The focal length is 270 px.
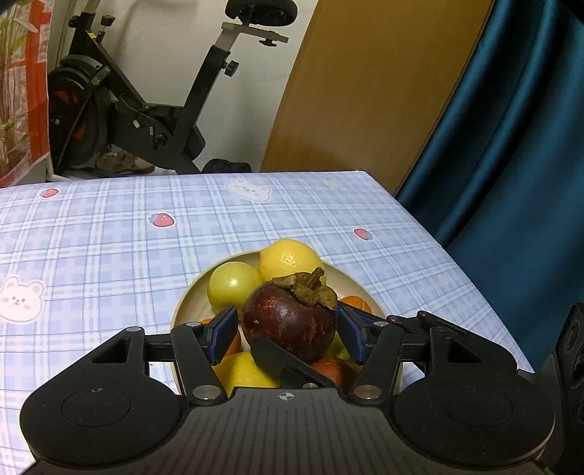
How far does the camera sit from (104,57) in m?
0.608

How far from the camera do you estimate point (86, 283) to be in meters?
0.175

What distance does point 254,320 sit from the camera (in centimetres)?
13.2

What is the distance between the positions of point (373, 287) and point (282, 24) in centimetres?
75.0

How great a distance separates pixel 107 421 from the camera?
0.042 m

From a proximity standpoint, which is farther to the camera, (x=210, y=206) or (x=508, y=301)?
(x=508, y=301)

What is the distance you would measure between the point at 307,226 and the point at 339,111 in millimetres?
309

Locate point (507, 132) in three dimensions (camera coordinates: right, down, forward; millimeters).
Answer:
(406, -218, 352)

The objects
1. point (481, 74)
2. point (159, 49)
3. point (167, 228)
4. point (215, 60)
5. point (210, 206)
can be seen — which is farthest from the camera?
point (159, 49)

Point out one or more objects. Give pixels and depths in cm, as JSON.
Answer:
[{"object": "blue plaid cloth", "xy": [110, 256], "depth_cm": 20.2}, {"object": "cream bowl", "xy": [190, 303], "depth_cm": 17.6}, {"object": "blue curtain", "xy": [511, 146], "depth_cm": 35.6}, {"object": "yellow lemon", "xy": [288, 259], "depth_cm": 18.0}, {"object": "green round fruit", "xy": [232, 285], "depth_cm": 17.0}, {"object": "dark purple mangosteen", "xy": [288, 322], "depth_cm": 12.6}]

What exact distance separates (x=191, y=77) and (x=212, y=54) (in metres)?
0.347

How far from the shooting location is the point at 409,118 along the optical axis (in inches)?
18.92

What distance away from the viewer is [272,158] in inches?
22.28

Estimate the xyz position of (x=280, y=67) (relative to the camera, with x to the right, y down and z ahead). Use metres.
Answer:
(-0.032, -0.729, 0.923)

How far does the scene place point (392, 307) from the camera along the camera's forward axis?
25.8 centimetres

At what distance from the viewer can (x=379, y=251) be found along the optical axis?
1.062 ft

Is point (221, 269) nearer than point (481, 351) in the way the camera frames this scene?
No

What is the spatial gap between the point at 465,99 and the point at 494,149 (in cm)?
12.2
